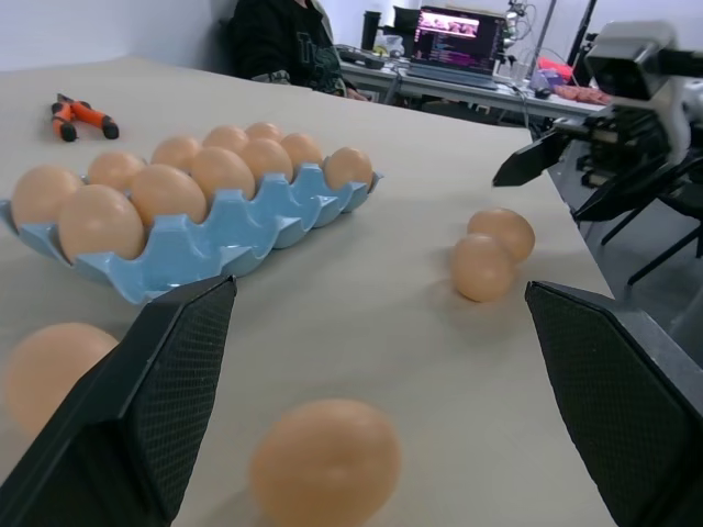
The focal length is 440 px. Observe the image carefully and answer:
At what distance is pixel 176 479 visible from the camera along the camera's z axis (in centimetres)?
6.9

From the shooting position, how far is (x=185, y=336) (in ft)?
0.239

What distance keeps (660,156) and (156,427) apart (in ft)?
1.134

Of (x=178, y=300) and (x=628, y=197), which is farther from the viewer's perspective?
(x=628, y=197)

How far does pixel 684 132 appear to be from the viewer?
286 millimetres

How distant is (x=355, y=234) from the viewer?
1.089 ft

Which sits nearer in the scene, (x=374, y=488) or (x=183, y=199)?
(x=374, y=488)

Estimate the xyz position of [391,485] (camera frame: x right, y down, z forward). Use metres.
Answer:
(0.013, 0.069, 0.135)

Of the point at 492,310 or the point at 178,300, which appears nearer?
the point at 178,300

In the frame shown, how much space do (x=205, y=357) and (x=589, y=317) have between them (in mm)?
71

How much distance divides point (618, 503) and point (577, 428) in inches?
0.55

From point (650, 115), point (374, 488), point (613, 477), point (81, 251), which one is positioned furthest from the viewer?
point (650, 115)

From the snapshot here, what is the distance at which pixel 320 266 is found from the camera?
283 millimetres

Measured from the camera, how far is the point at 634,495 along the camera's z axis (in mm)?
65

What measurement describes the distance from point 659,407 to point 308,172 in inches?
11.64

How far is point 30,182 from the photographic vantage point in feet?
0.752

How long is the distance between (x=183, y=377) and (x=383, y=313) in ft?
0.588

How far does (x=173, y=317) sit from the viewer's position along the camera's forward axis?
72 mm

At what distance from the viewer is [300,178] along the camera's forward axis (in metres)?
0.327

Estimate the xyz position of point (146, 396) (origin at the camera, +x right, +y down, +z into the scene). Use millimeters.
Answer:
(-28, 18, 60)

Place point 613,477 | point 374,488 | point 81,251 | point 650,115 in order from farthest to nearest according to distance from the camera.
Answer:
point 650,115 → point 81,251 → point 374,488 → point 613,477

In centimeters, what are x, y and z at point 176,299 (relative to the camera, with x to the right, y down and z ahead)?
(-3.2, 0.6, 7.9)

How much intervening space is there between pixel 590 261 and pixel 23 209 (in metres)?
0.381
